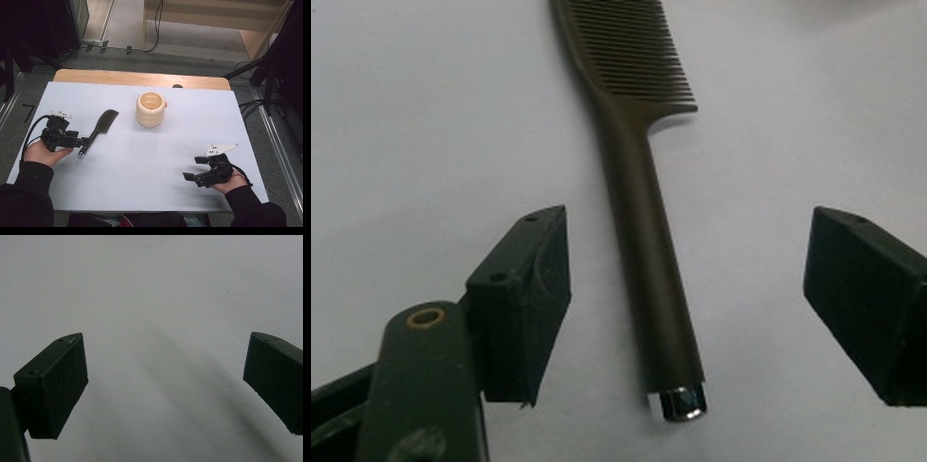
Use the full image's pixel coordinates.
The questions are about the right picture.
- closest to lens, the dark comb seen at (646, 240) or the surface at (818, 177): the dark comb seen at (646, 240)
- the surface at (588, 160) or the surface at (618, 388) farther away: the surface at (588, 160)
- the surface at (437, 29) z-depth: 16.5 cm
- distance from the dark comb seen at (646, 240) to the surface at (329, 170): 10.7 cm
- the surface at (329, 170) camera depth: 14.2 cm
- estimated depth of the surface at (583, 282): 15.0 cm
